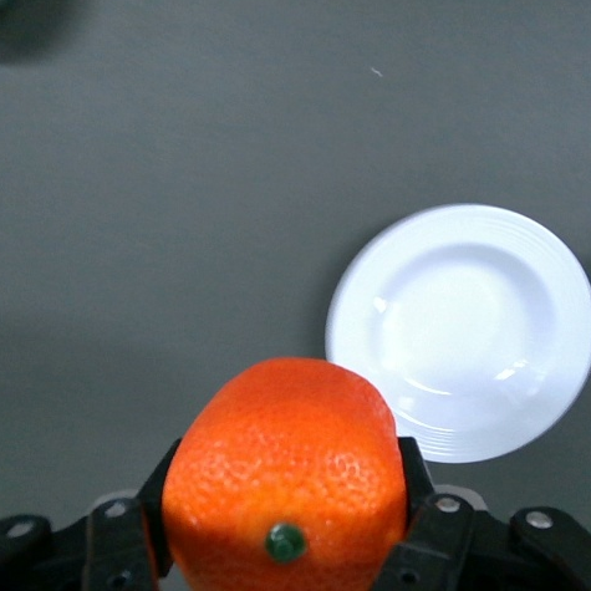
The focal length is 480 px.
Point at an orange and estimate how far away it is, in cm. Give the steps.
Pixel: (286, 490)
Opposite edges: (167, 474), (402, 474)
Span in pixels = 402 - 167 = 235 px
Actual span ≈ 6.1 cm
Distance = focal length * actual span / span in pixels = 480 * 6.1 / 235 = 12.5 cm
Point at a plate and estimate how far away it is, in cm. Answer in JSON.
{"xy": [463, 311], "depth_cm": 42.1}
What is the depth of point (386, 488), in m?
0.120
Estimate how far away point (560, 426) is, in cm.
45.2
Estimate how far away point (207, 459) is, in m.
0.120
